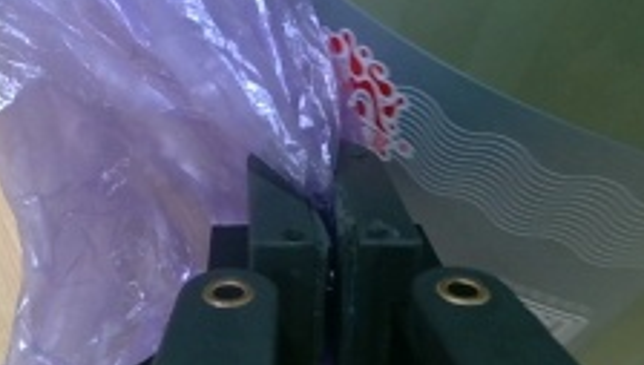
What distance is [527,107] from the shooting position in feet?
0.30

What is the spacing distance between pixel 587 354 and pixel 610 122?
4.5 cm

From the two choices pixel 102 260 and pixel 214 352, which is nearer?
pixel 214 352

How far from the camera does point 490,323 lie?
0.07 meters

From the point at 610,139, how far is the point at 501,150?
15mm

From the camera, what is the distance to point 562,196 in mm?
100

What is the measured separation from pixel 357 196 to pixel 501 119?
0.084ft

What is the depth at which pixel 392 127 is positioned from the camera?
3.69 inches

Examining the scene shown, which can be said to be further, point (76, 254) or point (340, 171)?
point (76, 254)

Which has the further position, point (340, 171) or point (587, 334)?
point (587, 334)

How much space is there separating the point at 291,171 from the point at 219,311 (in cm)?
3.3

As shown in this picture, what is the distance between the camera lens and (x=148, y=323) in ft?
0.56

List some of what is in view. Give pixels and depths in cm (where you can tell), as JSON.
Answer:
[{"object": "printed label", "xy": [510, 185], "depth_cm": 10.2}, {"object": "bag", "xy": [107, 56]}]

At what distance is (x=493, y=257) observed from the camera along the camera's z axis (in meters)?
0.11

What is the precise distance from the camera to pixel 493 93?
0.09 meters

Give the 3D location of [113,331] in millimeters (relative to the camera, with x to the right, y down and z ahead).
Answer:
(-58, 42, 171)

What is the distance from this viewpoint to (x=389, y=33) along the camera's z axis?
0.10 metres

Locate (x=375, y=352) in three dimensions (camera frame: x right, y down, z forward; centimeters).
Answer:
(0.6, 2.1, 8.0)
